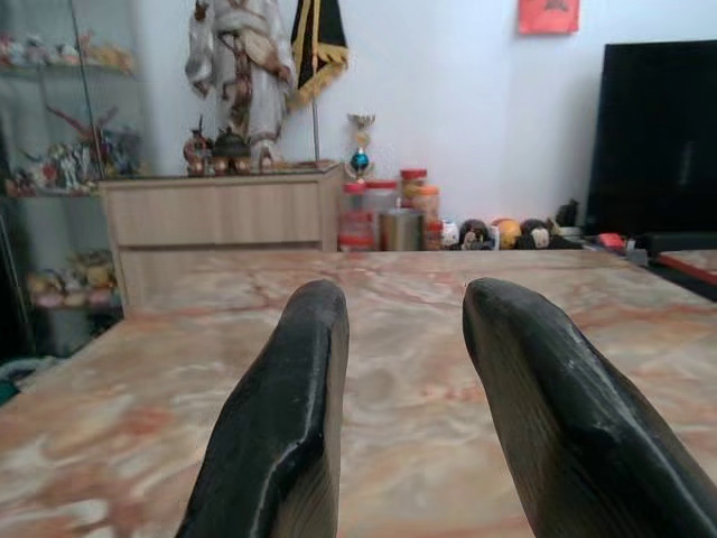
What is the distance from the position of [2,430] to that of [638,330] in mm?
681

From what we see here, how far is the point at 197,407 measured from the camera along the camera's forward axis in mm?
426

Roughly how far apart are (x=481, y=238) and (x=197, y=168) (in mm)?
928

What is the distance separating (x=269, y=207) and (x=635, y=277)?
0.79 meters

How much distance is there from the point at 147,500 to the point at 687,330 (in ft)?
2.00

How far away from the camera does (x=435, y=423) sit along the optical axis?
0.39 meters

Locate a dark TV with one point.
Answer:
(655, 135)

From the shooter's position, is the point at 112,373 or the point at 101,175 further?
the point at 101,175

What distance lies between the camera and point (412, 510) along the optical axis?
0.991ft

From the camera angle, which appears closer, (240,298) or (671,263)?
(240,298)

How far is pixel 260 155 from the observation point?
1.33m

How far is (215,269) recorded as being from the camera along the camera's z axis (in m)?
0.89

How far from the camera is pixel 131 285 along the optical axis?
118.0 centimetres

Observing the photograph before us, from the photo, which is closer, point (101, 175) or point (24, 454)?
point (24, 454)

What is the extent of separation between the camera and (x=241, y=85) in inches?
51.45

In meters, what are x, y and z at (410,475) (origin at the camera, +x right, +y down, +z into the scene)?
(0.037, 0.154, 0.333)

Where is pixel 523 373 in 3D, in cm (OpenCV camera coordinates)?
(2.6, 1.7, 7.1)

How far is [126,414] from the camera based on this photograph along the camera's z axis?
0.42 metres
